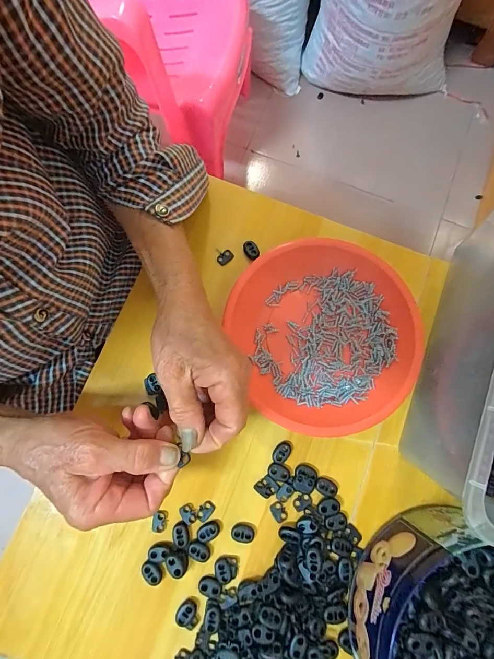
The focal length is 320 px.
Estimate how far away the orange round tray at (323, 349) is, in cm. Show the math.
Edge pixels: (223, 330), (423, 330)
Real span ≈ 20.6 cm
Apparent span = 423 - 223 = 200 px
Distance = focal length × real span / apparent span = 320 × 20.6 / 200 = 33.0 cm
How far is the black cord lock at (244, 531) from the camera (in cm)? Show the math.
Edge pixels: (230, 533), (255, 533)
Real span ≈ 2.3 cm
Apparent span = 255 - 230 = 25 px
Distance = focal length × real span / apparent span = 320 × 2.3 / 25 = 29.4 cm
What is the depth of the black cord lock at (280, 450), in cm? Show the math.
Edge pixels: (288, 441), (275, 463)
Real span ≈ 2.5 cm
Apparent span = √((288 - 275)² + (463 - 441)²) = 26 px
Distance = focal length × real span / apparent span = 320 × 2.5 / 26 = 30.8 cm
